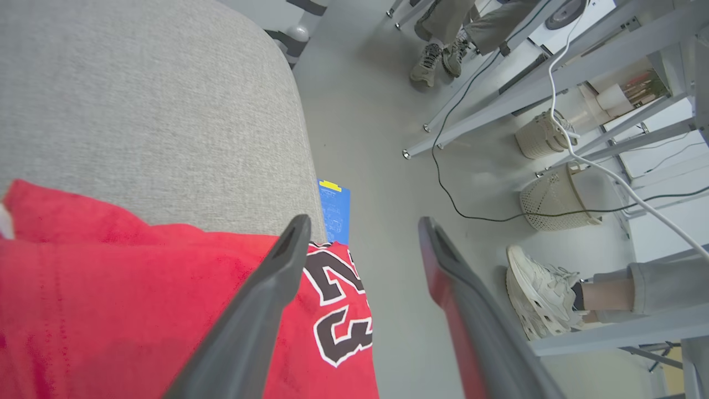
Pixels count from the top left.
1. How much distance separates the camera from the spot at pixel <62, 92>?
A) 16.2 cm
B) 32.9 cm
A) 16.2 cm
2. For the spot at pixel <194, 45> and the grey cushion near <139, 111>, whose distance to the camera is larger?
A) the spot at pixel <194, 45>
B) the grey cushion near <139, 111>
A) the spot at pixel <194, 45>
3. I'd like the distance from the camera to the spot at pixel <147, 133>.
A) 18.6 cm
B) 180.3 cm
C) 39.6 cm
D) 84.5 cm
A) 18.6 cm
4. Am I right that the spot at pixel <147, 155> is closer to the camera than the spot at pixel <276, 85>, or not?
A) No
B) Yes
B) Yes
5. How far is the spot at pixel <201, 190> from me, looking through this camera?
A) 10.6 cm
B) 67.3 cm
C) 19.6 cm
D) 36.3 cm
C) 19.6 cm
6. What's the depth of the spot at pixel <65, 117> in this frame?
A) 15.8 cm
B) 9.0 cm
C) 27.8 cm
A) 15.8 cm
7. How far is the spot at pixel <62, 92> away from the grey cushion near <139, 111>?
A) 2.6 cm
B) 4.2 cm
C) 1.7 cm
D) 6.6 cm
B) 4.2 cm
